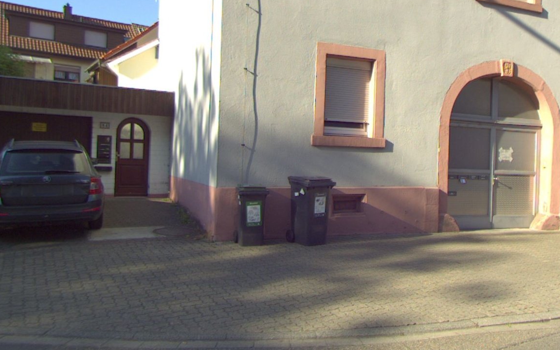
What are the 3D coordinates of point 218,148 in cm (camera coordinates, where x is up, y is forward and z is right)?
(42, 790, -99)

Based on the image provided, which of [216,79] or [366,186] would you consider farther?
[366,186]

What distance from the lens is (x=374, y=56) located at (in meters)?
8.71

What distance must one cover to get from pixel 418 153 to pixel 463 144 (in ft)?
4.76

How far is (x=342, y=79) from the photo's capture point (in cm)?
876

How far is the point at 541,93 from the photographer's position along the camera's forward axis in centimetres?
1004

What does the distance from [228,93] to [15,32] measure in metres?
28.8

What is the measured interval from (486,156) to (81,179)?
25.9 ft

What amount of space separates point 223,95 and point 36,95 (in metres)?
5.80

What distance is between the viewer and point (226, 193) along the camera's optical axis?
7937 millimetres

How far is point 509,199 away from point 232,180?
633 centimetres

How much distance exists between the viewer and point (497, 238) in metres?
8.01

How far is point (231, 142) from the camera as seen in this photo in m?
7.95

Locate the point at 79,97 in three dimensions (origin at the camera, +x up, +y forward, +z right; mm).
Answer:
(1787, 11738, -4722)

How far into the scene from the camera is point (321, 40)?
838cm

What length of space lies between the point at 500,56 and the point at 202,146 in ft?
20.8

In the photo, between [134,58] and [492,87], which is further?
[134,58]

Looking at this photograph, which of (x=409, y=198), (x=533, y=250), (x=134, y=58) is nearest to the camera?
(x=533, y=250)

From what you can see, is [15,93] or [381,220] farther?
[15,93]

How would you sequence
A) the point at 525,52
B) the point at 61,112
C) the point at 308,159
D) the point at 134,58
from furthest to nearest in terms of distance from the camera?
the point at 134,58
the point at 61,112
the point at 525,52
the point at 308,159

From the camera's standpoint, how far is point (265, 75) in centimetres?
808

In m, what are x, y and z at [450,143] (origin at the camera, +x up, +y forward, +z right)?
(0.63, 9.74, 3.57)

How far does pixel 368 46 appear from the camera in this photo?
870cm
